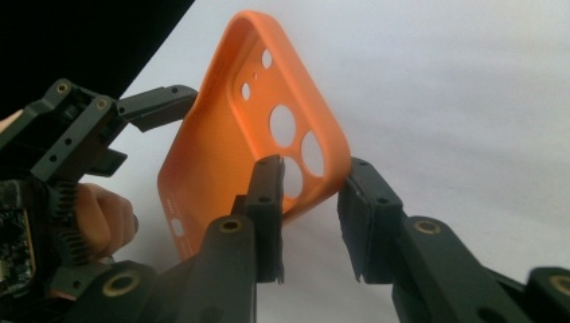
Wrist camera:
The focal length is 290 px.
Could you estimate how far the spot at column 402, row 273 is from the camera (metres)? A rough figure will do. 0.07 metres or so.
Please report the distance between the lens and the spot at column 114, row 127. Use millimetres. Depth: 151 millimetres.
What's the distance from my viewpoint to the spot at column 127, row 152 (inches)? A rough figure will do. Around 14 inches.
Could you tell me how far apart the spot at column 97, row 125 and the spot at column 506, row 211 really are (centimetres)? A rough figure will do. Approximately 21 centimetres.
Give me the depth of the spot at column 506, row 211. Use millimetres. Roughly 153 millimetres from the viewpoint.
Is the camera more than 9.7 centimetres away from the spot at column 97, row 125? yes
